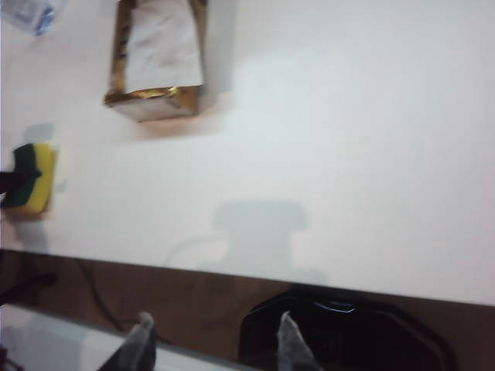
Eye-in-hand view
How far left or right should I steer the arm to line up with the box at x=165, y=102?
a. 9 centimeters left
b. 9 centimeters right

a

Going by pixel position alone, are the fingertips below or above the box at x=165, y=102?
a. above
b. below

b

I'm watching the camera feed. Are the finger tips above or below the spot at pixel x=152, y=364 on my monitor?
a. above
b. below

a

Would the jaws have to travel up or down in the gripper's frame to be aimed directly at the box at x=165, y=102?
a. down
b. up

a

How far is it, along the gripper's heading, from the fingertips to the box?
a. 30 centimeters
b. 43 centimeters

a

